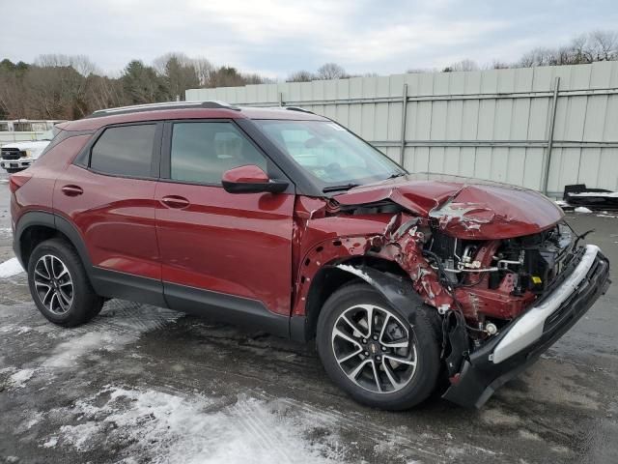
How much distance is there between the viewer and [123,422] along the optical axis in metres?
2.74

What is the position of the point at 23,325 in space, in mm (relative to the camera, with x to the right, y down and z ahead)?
(-2636, 861, 4328)

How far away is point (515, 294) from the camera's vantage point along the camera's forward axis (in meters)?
2.45

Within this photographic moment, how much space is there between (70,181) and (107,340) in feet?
4.50

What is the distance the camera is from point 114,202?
12.0ft

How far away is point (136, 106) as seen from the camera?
12.8 feet

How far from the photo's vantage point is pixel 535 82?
10.0 metres

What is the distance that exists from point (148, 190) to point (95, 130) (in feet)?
3.19

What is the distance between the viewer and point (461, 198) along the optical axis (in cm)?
266

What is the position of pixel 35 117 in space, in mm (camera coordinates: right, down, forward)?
(-34361, -14362, 58812)

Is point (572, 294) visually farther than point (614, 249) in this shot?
No

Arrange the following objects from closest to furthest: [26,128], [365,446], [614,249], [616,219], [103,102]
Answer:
[365,446] → [614,249] → [616,219] → [26,128] → [103,102]

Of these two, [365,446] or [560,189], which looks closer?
[365,446]

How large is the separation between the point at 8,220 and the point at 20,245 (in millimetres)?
6377

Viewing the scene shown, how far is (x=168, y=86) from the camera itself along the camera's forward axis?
60000mm

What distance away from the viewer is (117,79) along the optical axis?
211 ft

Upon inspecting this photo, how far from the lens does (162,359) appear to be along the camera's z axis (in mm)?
3572

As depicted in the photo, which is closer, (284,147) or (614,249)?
(284,147)

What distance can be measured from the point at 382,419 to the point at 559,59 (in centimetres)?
4826

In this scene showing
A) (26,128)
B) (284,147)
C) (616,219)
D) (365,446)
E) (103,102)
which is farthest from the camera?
(103,102)

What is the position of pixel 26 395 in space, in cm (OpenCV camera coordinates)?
(-186, 108, 308)

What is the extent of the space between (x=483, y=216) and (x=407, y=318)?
679mm

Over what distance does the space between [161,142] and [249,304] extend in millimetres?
1414
